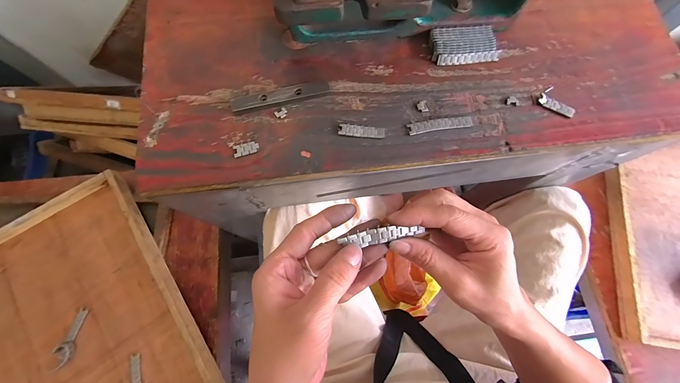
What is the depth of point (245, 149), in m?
0.282
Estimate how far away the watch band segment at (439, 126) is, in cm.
29.4
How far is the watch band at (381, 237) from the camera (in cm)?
20.5
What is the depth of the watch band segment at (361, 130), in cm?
28.9
